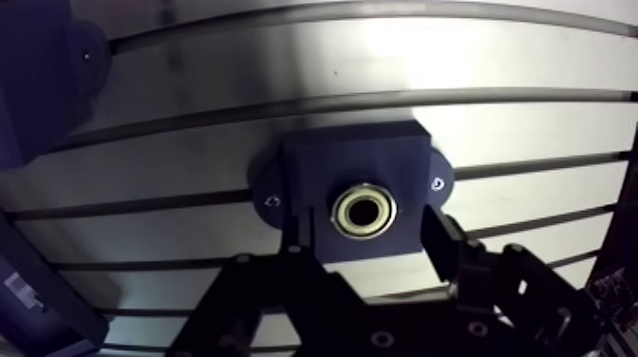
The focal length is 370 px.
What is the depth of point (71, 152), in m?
0.198
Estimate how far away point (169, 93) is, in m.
0.185
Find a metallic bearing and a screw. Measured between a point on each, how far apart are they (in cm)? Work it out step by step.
Metallic bearing: pixel (364, 207), depth ≈ 18.9 cm
Screw: pixel (273, 201), depth ≈ 20.8 cm
Difference in the image plane ≈ 4.9 cm
Depth difference = 20.8 − 18.9 = 1.9 cm
Distance = √(difference in the image plane² + depth difference²) = √(4.9² + 1.9²) = 5.3 cm
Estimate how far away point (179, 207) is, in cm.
22.0
